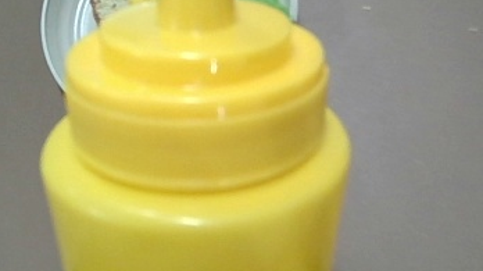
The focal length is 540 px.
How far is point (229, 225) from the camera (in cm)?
7.7
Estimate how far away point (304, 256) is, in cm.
8.6
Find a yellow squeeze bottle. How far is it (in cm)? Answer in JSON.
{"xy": [197, 154], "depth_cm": 7.5}
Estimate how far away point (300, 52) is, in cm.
8.5
